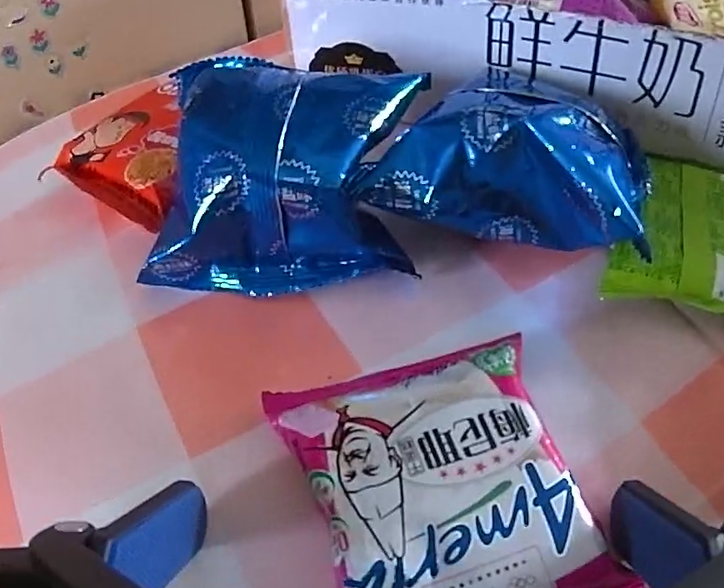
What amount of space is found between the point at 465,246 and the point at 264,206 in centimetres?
7.0

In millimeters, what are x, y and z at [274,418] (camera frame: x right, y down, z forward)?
(-22, 31, 155)

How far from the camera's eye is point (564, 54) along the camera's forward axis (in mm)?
207

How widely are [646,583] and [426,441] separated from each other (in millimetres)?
60

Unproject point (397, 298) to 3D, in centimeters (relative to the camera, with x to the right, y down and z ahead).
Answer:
(1.1, 0.1, 19.2)

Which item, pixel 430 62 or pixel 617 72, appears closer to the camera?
pixel 617 72

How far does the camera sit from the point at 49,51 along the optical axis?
30.6 cm

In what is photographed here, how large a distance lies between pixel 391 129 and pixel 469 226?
3.8 centimetres

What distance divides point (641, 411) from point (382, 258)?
0.09m

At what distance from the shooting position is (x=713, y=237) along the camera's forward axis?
0.595ft

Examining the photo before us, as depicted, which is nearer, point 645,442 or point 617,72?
point 645,442

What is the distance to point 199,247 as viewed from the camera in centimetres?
18.7

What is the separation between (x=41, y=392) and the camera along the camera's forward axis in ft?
0.59

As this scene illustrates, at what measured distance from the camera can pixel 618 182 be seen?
0.16 meters

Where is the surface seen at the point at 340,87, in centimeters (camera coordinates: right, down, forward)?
(-0.7, -6.4, 18.6)

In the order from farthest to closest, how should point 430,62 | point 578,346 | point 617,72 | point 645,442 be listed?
1. point 430,62
2. point 617,72
3. point 578,346
4. point 645,442

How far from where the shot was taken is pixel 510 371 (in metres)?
0.15

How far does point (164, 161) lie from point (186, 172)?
0.05 m

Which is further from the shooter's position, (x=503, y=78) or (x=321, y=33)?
(x=321, y=33)

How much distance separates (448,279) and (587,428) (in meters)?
0.07

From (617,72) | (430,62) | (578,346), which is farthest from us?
(430,62)

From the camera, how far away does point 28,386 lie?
18.1 cm

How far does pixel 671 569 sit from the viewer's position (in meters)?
0.10
